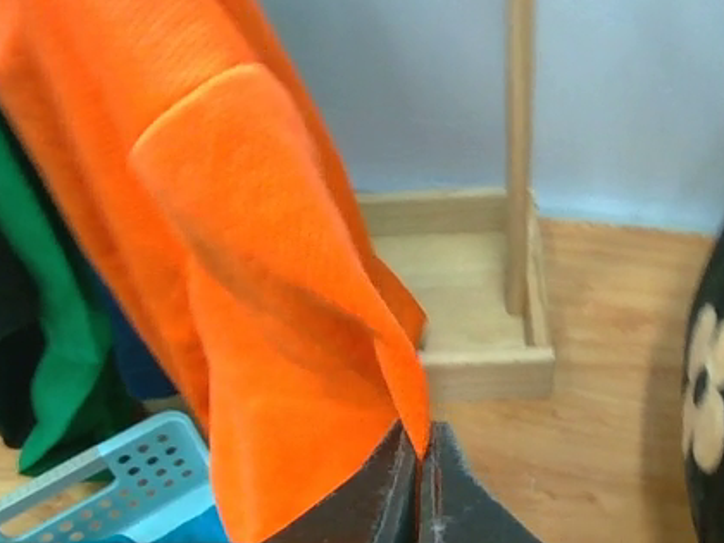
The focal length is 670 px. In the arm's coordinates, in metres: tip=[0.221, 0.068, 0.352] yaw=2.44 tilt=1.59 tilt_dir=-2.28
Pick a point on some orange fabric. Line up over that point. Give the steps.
Orange fabric: at (247, 173)
Where the gripper would land: (422, 439)
Offset right in the image ≈ -0.036 m
Offset up in the image ≈ 0.043 m
Image right, in the arm's axes = (cos(yaw), sin(yaw)) = (cos(2.44), sin(2.44)) = (-0.764, 0.645)
Image up, in the arm's axes = (-sin(yaw), cos(yaw)) = (-0.645, -0.764)
Move = offset right × image right + offset up × image up = -0.036 × (-0.764, 0.645) + 0.043 × (-0.645, -0.764) = (0.000, -0.056) m
New position = tip + move = (0.221, 0.068) + (0.000, -0.056) = (0.221, 0.012) m
Length of the move = √(0.000² + (-0.056)²) = 0.056 m
Lined up before moving (within 0.02 m)? 0.056 ≥ 0.02, so no
